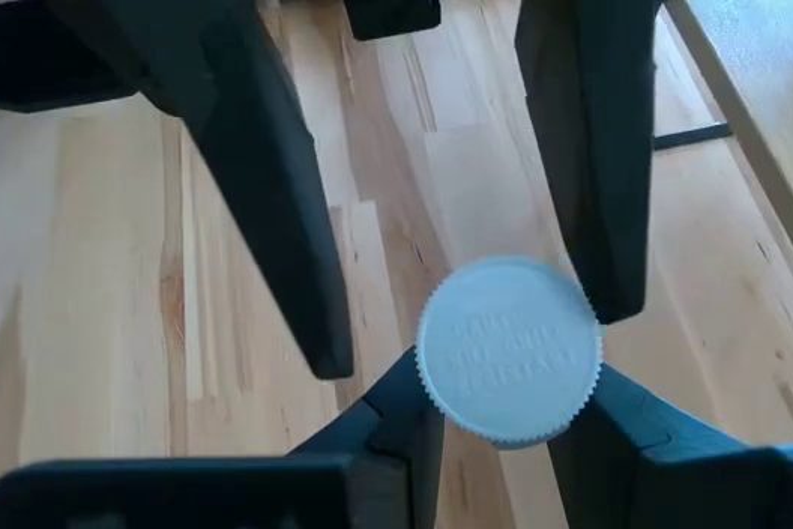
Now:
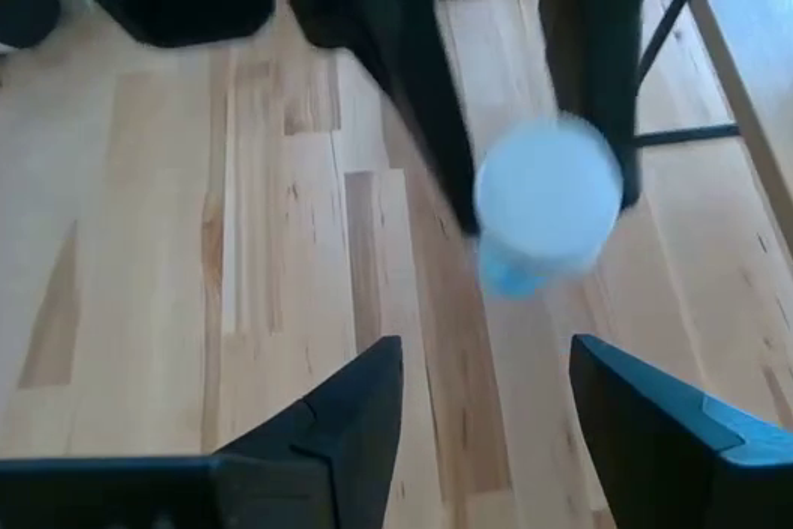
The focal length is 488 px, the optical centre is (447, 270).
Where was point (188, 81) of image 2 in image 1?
[137, 124]
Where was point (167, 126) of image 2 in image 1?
[117, 174]
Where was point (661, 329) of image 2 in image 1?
[665, 351]
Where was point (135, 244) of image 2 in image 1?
[87, 305]
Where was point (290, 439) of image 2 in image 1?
on the gripper
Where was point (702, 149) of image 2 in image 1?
[688, 154]
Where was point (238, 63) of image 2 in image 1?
hidden
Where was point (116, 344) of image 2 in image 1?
[69, 421]
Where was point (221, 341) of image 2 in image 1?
[187, 407]
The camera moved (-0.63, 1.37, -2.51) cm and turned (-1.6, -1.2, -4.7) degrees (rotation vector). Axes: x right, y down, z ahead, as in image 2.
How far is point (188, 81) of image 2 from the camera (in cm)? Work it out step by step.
Match in image 1: (137, 124)
Lens distortion: small
Corrected for the turn = (137, 124) rotated by (1.6, 1.2, 4.7) degrees = (162, 86)
Disparity in x = 162 − 188 = -26 px
Pixels from centre = 162 − 447 = -285 px
Depth = (focal length × move right − pixels from centre × move ahead) / disparity = (488 × (-0.63) − (-285) × (-2.51)) / (-26) = (-307.44 − 715.35) / (-26) = -1022.79 / (-26) = 39.3 cm
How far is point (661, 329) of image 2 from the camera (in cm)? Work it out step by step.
Match in image 1: (665, 351)
Lens distortion: small
Corrected for the turn = (665, 351) rotated by (1.6, 1.2, 4.7) degrees = (669, 356)
Disparity in y = 356 − 329 = 27 px
Pixels from centre = 356 − 270 = 86 px
Depth = (focal length × move down − pixels from centre × move ahead) / disparity = (488 × 1.37 − 86 × (-2.51)) / 27 = (668.56 − (-215.86)) / 27 = 884.42 / 27 = 32.8 cm
